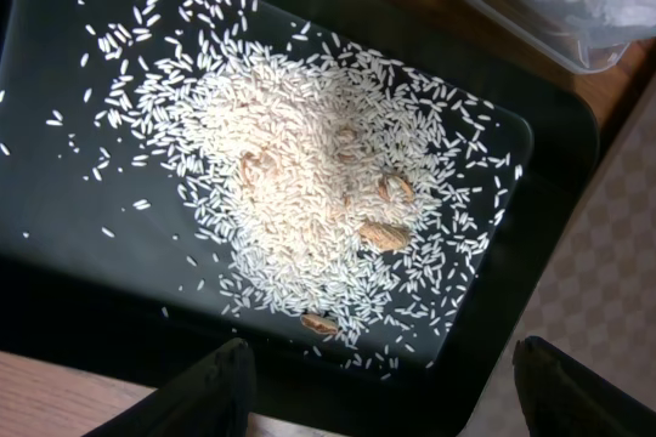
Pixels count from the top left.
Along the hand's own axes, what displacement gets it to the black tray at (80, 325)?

You'd move 0.141 metres left, 0.053 metres down and 0.071 metres forward.

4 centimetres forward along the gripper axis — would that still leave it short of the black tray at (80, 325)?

Yes

